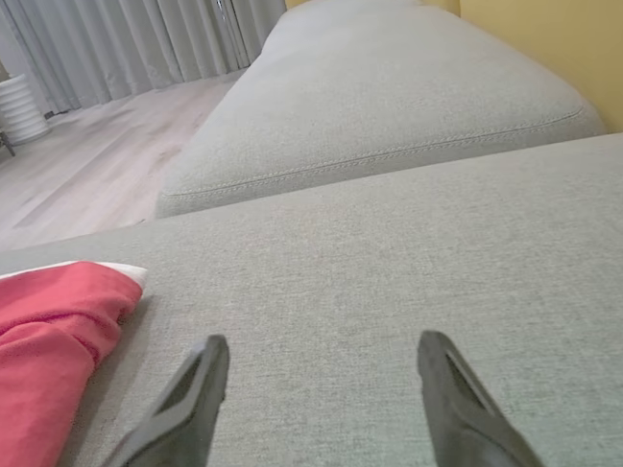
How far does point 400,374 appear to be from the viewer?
18.0 centimetres

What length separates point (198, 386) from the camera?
8.6 centimetres

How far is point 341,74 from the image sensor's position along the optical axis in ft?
2.530

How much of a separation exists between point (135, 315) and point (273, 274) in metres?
0.079

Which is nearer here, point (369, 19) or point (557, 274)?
point (557, 274)

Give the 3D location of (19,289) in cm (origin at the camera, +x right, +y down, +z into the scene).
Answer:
(-14.5, 2.8, 23.4)

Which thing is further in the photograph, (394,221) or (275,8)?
(275,8)

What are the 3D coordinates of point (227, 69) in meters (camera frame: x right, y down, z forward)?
(-0.596, -1.143, 3.577)

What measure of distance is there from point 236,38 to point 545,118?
3285mm

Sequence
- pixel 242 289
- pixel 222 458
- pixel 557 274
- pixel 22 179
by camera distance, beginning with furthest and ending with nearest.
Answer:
pixel 22 179 > pixel 242 289 > pixel 557 274 > pixel 222 458

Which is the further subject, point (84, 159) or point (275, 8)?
point (275, 8)

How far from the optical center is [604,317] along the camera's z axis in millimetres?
185

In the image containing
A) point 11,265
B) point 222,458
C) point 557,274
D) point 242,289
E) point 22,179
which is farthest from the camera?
point 22,179

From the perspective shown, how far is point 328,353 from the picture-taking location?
0.198 m

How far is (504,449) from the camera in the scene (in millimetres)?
71

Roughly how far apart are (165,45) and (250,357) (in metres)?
3.728

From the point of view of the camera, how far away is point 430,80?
0.650 m

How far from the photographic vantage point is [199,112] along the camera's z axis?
8.564 feet

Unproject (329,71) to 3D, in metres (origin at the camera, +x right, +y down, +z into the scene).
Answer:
(0.029, -0.254, 0.803)

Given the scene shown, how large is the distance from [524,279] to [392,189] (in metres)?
0.150

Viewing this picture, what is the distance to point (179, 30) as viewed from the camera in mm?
3493

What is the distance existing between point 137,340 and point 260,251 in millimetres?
91

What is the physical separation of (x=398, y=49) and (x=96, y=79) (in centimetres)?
340.9
